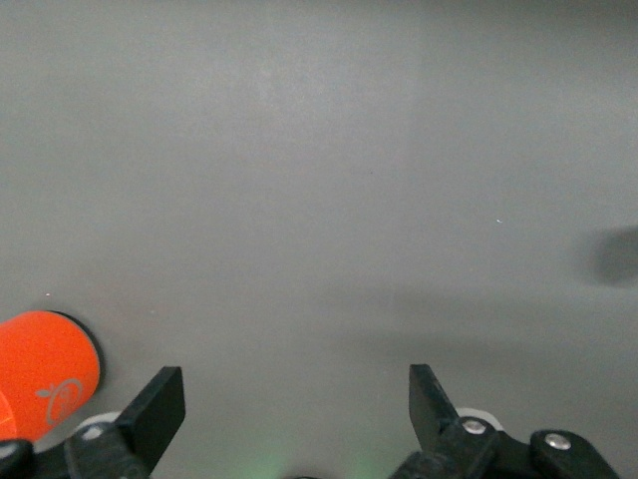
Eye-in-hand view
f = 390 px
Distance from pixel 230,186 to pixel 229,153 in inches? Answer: 1.9
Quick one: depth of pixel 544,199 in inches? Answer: 21.1
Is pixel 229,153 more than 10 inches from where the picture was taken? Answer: Yes.
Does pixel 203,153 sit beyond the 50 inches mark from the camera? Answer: No.
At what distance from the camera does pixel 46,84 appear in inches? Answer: 22.6
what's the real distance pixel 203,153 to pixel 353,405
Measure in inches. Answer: 17.9
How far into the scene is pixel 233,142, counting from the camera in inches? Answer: 22.1
